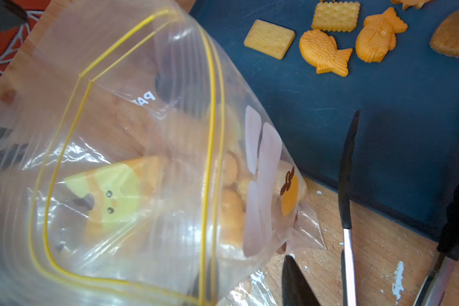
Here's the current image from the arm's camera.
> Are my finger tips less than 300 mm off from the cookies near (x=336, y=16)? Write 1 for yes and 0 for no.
1
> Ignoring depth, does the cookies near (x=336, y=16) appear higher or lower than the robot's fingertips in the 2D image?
higher
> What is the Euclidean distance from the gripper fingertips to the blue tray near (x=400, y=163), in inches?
7.1
